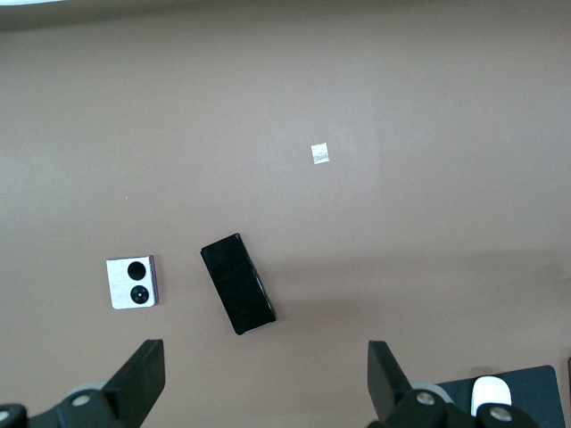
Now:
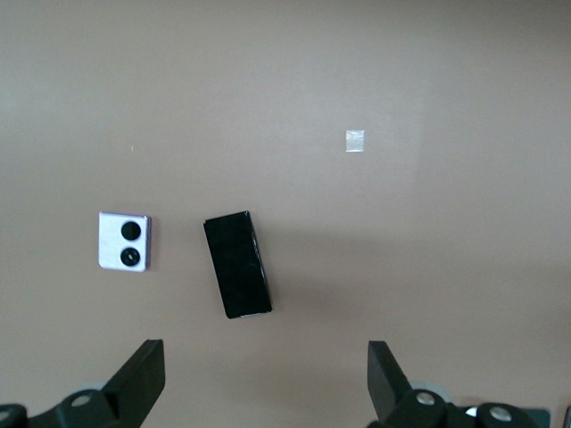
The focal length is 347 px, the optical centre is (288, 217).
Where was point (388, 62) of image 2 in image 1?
[335, 81]
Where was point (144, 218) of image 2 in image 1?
[146, 257]
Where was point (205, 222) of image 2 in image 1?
[201, 250]
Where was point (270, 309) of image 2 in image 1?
[275, 319]
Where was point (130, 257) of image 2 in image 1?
[140, 295]
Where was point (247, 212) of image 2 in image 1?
[237, 234]
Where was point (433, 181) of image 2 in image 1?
[396, 175]
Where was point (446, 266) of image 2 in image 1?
[426, 248]
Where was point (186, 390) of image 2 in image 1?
[211, 412]
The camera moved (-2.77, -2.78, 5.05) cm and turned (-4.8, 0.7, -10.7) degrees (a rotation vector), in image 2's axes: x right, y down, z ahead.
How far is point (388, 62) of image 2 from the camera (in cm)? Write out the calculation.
In image 1: (335, 81)
Lens distortion: small
Corrected for the turn = (335, 81) rotated by (4.8, -0.7, 10.7) degrees = (360, 58)
Parallax in x = 360 − 388 = -28 px
Pixels from centre = 360 − 288 = 72 px
Depth = (focal length × move right − pixels from centre × move ahead) ÷ parallax = (347 × (-2.77) − 72 × 5.05) ÷ (-28) = (-961.19 − 363.6) ÷ (-28) = -1324.79 ÷ (-28) = 47.3 cm
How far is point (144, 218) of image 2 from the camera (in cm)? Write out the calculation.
In image 1: (146, 257)
Lens distortion: small
Corrected for the turn = (146, 257) rotated by (4.8, -0.7, 10.7) degrees = (139, 201)
Parallax in y = 201 − 218 = -17 px
Pixels from centre = 201 − 217 = -16 px
Depth = (focal length × move down − pixels from centre × move ahead) ÷ parallax = (347 × (-2.78) − (-16) × 5.05) ÷ (-17) = (-964.66 − (-80.8)) ÷ (-17) = -883.86 ÷ (-17) = 52.0 cm
